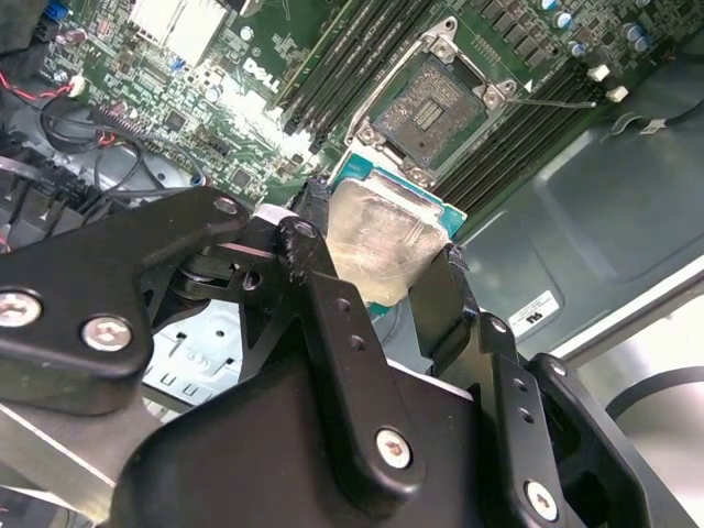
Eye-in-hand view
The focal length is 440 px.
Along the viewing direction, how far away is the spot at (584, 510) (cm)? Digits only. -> 8.9
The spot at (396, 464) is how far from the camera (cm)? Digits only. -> 6.0
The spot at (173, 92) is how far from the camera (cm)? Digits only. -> 28.8
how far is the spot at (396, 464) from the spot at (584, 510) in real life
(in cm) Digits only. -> 5.6
